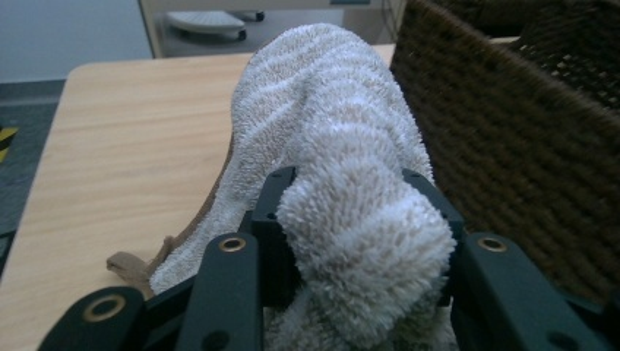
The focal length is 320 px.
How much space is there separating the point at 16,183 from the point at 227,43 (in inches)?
48.58

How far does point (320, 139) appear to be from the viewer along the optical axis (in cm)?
8.4

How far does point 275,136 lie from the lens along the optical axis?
0.113 m

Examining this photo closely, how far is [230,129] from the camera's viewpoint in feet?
1.030

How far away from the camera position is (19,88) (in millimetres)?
1256

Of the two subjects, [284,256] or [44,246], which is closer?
[284,256]

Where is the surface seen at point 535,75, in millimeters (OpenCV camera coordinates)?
(119, -53, 166)

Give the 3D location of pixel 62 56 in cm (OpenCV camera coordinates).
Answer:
(-98.3, -47.3, 124.6)

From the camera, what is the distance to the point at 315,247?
7.2 centimetres

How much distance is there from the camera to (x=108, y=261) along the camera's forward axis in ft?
0.654

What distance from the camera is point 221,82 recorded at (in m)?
0.376

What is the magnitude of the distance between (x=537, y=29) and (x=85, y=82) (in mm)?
504

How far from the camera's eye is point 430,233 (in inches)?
2.74

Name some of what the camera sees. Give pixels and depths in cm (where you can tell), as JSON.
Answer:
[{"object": "basket wall", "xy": [513, 146]}, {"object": "fluffy towel", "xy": [337, 123], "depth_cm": 8.7}]

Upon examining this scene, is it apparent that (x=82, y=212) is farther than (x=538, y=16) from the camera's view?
No

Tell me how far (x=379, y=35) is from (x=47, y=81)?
5.201 ft

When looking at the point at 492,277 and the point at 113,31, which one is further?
the point at 113,31

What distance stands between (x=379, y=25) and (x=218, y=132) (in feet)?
5.607
